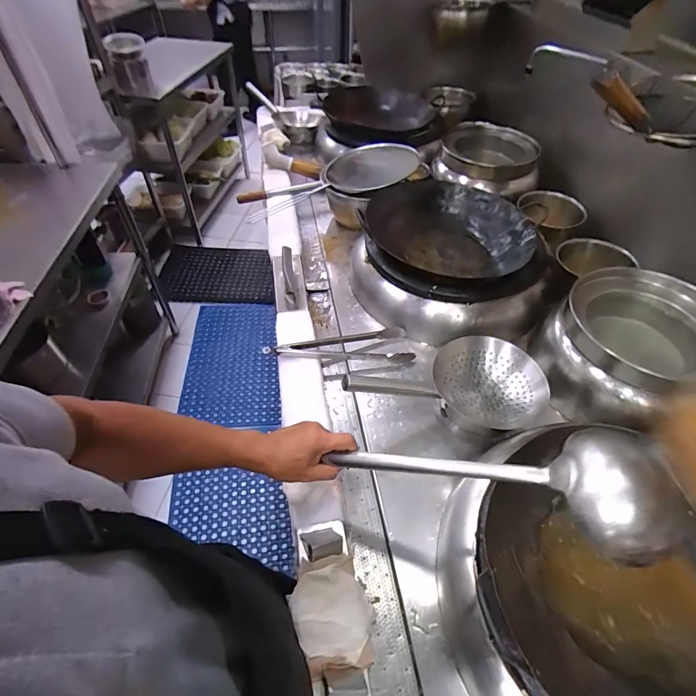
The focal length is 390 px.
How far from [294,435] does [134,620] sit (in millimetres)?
355

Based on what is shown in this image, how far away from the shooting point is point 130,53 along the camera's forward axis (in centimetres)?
195.7

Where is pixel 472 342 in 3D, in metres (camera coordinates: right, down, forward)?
(0.285, -0.013, 0.904)

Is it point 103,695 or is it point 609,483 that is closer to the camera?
point 103,695

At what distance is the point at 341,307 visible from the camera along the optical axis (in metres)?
1.10

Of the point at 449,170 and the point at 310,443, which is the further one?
the point at 449,170

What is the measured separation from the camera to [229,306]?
2.19m

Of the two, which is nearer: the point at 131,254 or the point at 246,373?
the point at 131,254

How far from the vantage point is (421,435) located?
836 mm

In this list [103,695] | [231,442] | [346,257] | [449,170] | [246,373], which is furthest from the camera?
[246,373]

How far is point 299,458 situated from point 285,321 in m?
0.54

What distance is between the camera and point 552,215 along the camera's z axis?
1.24 metres

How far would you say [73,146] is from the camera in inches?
56.91

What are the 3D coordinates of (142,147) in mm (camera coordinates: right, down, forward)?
(-1095, -1071, 2105)

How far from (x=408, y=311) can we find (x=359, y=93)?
126.9cm

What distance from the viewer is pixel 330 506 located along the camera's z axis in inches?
27.11

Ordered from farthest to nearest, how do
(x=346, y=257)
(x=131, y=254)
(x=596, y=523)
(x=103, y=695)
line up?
1. (x=131, y=254)
2. (x=346, y=257)
3. (x=596, y=523)
4. (x=103, y=695)

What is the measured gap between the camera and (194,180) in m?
2.59

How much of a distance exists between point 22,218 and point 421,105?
1579 millimetres

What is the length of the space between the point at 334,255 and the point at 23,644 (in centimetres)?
114.8

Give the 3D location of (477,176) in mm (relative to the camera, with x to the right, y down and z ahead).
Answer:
(427, -568, 1303)

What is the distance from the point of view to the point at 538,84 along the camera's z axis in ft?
4.04

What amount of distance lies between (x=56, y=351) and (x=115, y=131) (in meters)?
1.16
